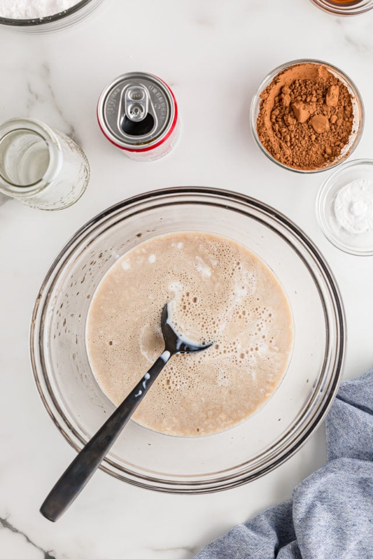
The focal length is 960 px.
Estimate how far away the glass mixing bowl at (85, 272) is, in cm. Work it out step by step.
Endpoints: (29, 339), (346, 339)
Actual size ~ 22.6 cm
Size in the image = 346 - 29 = 317 px
Depth = focal length * actual size / size in the image = 960 * 22.6 / 317 = 68.4 cm
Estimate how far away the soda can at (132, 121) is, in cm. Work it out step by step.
Endpoints: (139, 72), (139, 160)
Actual size ~ 6.2 cm
Size in the image = 160 - 72 = 88 px
Depth = focal length * actual size / size in the image = 960 * 6.2 / 88 = 67.6 cm
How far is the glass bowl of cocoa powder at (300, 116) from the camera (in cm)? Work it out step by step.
Endpoints: (249, 116), (364, 116)
Actual size ~ 8.2 cm
Size in the image = 364 - 249 = 115 px
Depth = focal length * actual size / size in the image = 960 * 8.2 / 115 = 68.5 cm
